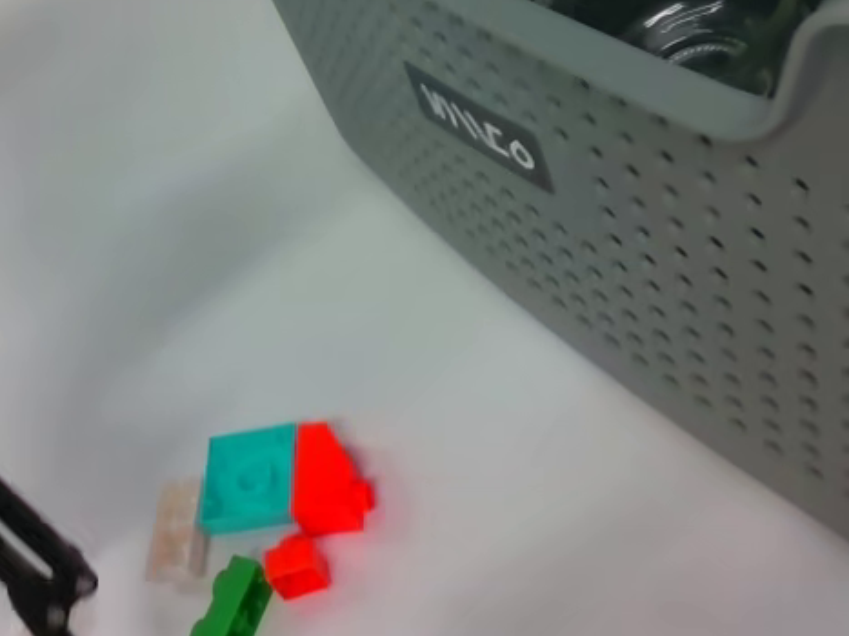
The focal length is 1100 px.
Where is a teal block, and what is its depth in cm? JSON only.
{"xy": [249, 466], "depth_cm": 35.2}
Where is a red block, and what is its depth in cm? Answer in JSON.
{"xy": [295, 566], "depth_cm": 32.0}
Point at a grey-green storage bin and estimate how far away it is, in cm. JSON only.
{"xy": [662, 211], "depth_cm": 23.3}
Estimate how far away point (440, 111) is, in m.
0.299
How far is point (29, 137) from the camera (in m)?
0.539
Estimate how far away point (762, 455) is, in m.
0.274
